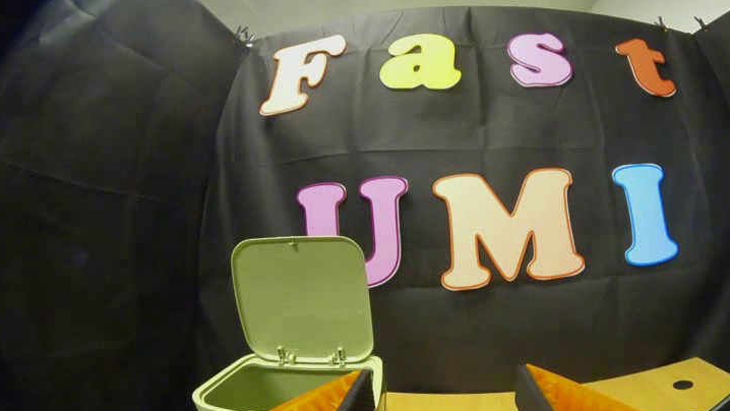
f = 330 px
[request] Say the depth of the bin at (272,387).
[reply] 400mm
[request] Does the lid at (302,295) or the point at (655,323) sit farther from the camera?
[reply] the point at (655,323)
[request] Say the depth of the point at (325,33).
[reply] 961mm
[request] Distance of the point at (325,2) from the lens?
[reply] 1908mm
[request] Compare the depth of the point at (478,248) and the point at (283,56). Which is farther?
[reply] the point at (283,56)
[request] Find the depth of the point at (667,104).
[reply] 570mm
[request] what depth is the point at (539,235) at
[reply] 661mm
